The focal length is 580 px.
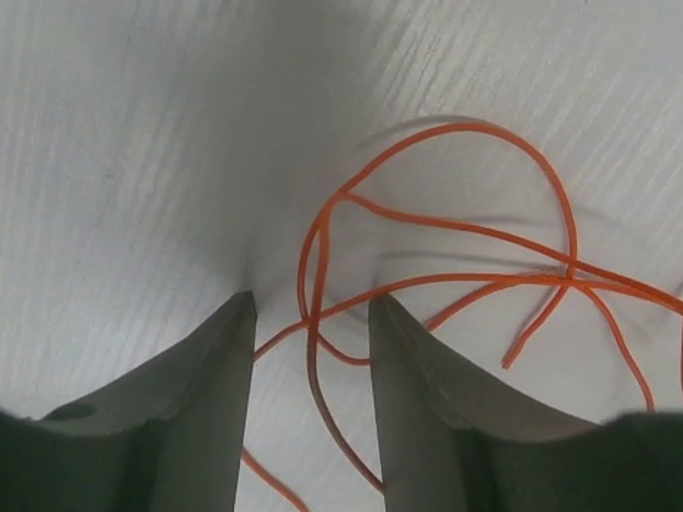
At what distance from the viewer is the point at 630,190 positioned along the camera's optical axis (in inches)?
5.78

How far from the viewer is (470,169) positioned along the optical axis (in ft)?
0.460

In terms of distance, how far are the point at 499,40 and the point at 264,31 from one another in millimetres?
52

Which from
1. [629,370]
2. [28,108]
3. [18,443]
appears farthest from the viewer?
[629,370]

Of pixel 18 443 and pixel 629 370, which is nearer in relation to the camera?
pixel 18 443

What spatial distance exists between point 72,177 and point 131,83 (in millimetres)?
27

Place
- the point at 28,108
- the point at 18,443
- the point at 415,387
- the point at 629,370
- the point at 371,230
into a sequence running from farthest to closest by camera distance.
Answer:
the point at 629,370 → the point at 371,230 → the point at 28,108 → the point at 415,387 → the point at 18,443

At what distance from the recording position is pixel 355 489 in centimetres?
18.7

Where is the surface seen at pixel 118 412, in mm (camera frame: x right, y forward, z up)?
(-28, 71, -20)

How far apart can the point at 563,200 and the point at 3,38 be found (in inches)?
5.28

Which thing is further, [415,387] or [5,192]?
[5,192]

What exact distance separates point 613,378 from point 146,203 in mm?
142

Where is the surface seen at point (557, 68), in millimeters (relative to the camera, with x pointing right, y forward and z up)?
(49, 131, 42)

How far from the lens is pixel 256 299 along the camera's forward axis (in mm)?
151

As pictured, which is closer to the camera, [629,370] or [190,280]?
[190,280]

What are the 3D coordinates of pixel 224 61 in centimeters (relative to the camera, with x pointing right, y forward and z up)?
(-2.5, 12.3, 4.2)

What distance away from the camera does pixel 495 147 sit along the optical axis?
5.44 inches

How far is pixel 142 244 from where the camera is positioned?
0.461ft

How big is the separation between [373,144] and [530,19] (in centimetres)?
4.3

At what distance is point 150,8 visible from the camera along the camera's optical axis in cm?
11.6

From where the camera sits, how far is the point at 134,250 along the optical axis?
14.1 cm

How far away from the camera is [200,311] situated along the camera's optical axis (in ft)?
0.496

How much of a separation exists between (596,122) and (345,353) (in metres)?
0.087
